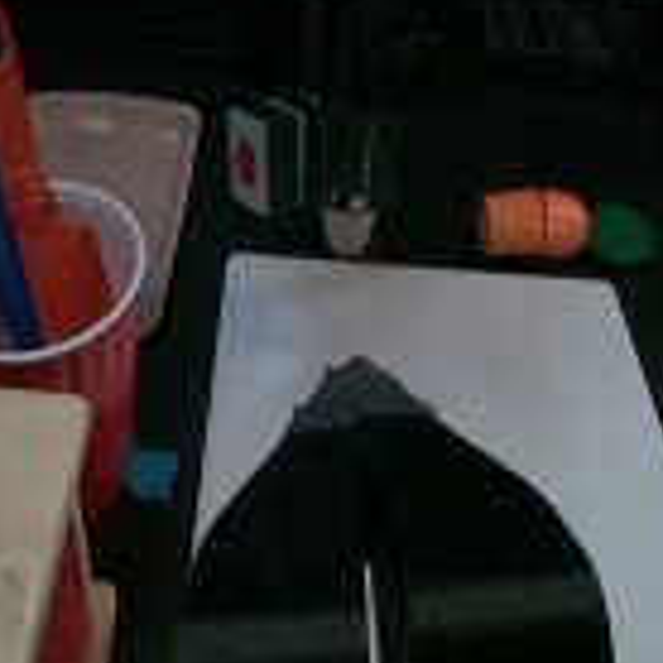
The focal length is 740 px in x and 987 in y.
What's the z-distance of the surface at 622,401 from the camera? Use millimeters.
The camera is 439 millimeters from the surface at 622,401.
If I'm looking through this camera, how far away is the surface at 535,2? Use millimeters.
Somewhere near 784 millimeters.
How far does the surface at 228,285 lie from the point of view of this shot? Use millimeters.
480 millimeters from the camera.
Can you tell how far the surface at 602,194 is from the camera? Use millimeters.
The depth is 572 millimeters.
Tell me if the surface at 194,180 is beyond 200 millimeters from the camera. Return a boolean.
true
